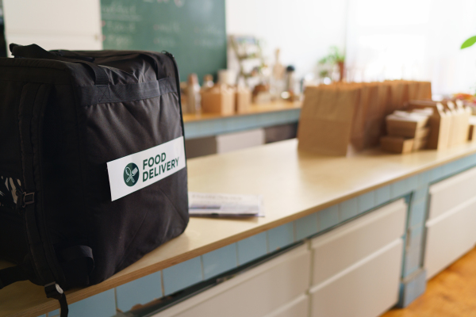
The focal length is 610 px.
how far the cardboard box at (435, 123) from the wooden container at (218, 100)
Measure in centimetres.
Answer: roughly 170 centimeters
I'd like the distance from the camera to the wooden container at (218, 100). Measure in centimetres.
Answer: roughly 410 centimeters
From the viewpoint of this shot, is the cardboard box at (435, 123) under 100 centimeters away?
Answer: no
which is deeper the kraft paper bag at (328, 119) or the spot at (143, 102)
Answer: the kraft paper bag at (328, 119)
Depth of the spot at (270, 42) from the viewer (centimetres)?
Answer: roughly 553 centimeters
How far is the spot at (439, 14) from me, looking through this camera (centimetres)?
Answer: roughly 548 centimeters
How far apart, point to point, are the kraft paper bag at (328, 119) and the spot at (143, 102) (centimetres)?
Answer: roughly 116 centimeters
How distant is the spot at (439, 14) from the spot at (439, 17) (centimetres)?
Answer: roughly 3 centimeters
